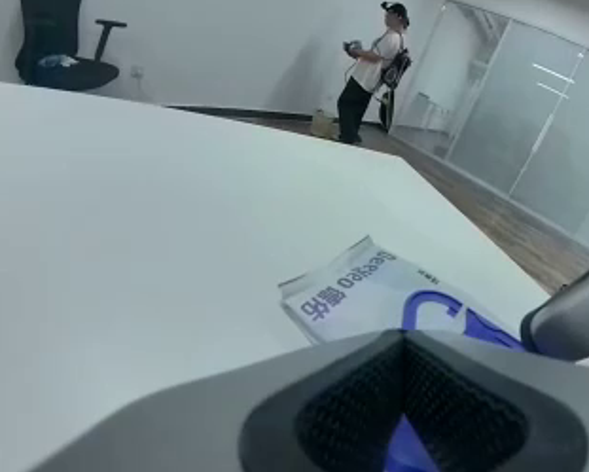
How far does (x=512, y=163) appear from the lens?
300.1 centimetres

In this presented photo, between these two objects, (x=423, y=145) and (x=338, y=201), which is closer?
(x=338, y=201)

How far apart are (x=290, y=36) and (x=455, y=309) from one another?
312.1cm

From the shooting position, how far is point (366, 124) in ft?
14.03

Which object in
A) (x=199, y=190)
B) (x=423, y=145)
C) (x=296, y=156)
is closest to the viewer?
(x=199, y=190)

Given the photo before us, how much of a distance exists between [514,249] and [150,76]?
3410 millimetres

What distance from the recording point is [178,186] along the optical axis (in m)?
0.30

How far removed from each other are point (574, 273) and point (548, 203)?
1387mm

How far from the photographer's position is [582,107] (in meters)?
2.08

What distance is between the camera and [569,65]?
2039 mm

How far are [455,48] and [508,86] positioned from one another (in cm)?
103.7

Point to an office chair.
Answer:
(59, 21)

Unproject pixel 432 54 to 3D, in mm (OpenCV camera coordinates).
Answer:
(1943, -2805, 3454)

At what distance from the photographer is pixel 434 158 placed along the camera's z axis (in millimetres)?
3871

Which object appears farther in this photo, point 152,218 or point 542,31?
point 542,31

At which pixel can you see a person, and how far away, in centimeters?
(368,76), 229.8 centimeters

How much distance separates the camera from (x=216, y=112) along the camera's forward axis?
8.782 ft

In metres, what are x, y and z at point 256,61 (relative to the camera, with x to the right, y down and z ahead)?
(-0.454, -1.637, 2.555)

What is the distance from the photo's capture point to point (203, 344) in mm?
177
